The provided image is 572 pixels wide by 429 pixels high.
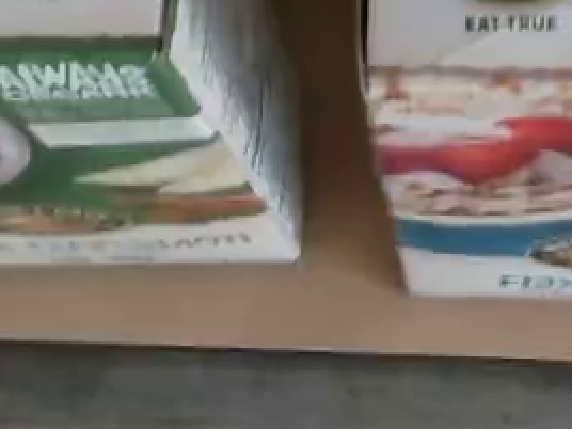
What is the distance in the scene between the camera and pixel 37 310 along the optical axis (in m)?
0.45

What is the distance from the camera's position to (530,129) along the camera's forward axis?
259mm

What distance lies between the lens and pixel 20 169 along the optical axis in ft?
1.04

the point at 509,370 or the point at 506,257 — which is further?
the point at 509,370

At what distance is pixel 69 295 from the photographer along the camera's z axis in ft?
1.48

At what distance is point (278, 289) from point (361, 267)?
0.097 ft

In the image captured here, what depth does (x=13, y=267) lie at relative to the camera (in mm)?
453

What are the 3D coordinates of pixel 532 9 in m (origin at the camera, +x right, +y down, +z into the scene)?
(0.045, -0.037, 0.236)

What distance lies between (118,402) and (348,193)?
14.6cm

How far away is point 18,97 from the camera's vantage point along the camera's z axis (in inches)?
10.40

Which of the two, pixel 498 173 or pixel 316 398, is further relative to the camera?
pixel 316 398

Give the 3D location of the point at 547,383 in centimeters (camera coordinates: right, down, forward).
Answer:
(10.3, 6.6, 50.0)

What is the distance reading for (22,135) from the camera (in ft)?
0.95

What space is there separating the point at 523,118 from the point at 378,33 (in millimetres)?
35

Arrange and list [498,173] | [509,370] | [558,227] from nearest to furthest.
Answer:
[498,173]
[558,227]
[509,370]

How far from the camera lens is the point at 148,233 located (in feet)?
1.25

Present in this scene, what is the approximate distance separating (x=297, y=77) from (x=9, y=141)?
6.57 inches

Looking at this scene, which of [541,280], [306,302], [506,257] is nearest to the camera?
[506,257]

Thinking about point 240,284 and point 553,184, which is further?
point 240,284

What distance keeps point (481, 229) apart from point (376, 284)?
11.1 cm

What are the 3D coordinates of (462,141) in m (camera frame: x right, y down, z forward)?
(0.036, -0.015, 0.267)

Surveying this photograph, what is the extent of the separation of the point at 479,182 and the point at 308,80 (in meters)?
0.17

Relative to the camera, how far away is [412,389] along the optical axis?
50.7 centimetres
